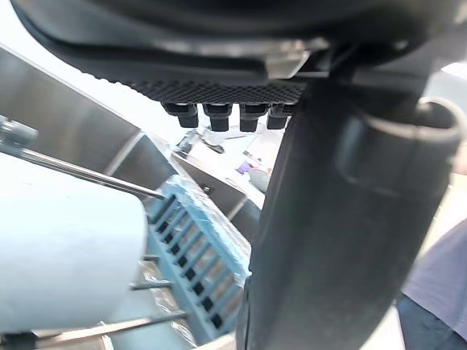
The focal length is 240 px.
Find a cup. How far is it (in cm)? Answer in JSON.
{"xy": [42, 236], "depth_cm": 10.0}
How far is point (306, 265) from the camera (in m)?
0.05
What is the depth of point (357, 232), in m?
0.05
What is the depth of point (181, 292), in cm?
23.1
